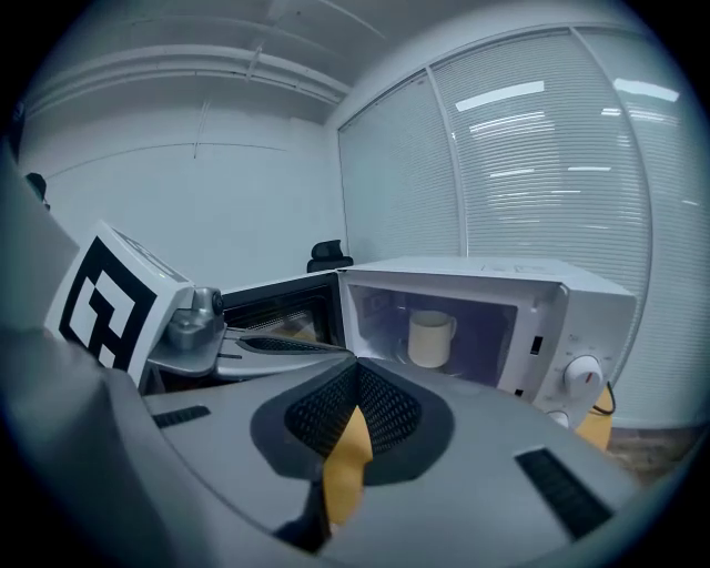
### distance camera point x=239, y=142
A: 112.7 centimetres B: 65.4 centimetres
A

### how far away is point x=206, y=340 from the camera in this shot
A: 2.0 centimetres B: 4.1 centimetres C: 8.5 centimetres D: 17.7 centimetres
C

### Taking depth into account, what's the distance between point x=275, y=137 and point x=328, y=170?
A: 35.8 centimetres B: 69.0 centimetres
B

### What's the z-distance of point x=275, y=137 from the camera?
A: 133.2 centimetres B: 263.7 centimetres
A

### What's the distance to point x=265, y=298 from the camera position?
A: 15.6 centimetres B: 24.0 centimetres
B

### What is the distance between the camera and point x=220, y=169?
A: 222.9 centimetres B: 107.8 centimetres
B

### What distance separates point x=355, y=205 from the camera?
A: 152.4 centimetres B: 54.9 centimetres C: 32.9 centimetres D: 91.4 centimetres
A

